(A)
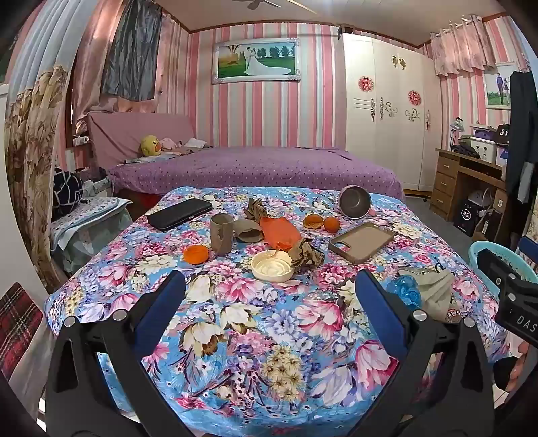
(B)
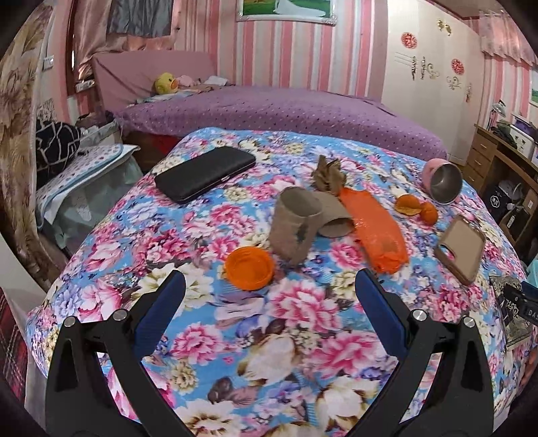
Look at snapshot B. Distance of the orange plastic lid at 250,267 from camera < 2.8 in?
No.

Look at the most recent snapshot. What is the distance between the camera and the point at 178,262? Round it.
That's 7 in.

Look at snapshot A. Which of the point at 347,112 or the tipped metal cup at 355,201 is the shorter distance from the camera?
The tipped metal cup at 355,201, I think.

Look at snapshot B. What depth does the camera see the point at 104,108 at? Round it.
Around 37 in.

